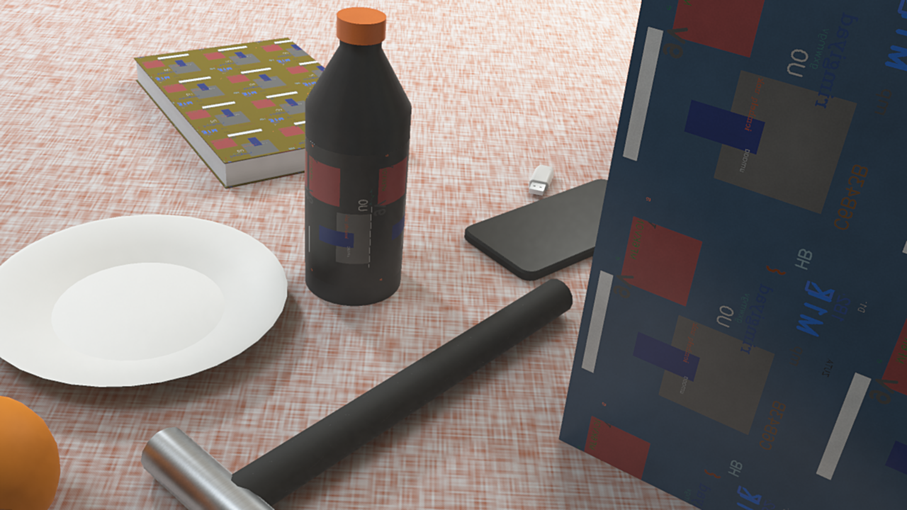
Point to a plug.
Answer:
(541, 180)

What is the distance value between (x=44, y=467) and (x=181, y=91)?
0.487 metres

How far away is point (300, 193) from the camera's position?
2.592 ft

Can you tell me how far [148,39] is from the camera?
103.5cm

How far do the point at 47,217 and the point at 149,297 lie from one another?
0.139m

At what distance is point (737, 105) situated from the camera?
42.8cm

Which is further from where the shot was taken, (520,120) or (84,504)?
(520,120)

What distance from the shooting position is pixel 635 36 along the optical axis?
44.0cm

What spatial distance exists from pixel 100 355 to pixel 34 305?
0.066 m

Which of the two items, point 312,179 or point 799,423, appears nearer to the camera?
point 799,423

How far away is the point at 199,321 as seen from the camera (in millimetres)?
633

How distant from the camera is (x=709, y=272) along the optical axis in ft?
1.543

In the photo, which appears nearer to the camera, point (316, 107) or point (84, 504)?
point (84, 504)

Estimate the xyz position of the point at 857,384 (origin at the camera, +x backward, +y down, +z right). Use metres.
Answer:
(-0.452, 0.059, 0.185)

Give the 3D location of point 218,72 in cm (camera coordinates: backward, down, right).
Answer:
(-91.9, -17.0, -21.9)

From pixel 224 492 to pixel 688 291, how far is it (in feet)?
0.812

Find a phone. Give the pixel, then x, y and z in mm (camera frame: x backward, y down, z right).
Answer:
(543, 232), at (-753, -17, 68)

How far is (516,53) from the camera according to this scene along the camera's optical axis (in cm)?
108.8

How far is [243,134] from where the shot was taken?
0.817m
